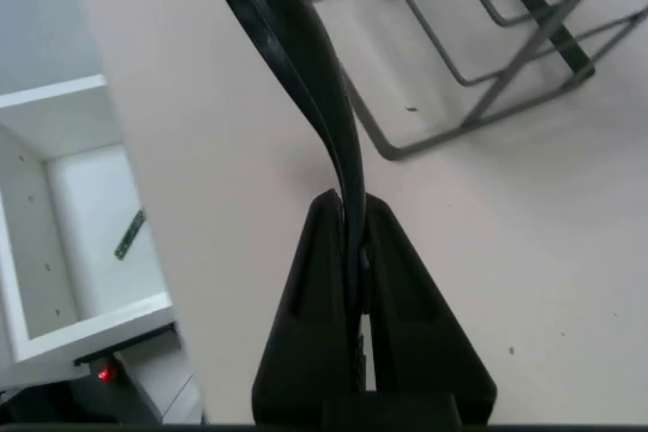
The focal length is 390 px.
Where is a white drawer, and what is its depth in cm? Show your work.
Pixel: (57, 300)
Edge pixels: (30, 90), (75, 376)
Apparent span = √((75 - 30)² + (376 - 90)²) = 290 px
Actual span ≈ 37.9 cm
Depth = focal length × actual span / apparent span = 390 × 37.9 / 290 = 51.0 cm
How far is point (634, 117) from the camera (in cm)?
22.9
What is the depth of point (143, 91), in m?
0.194
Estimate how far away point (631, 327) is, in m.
0.196
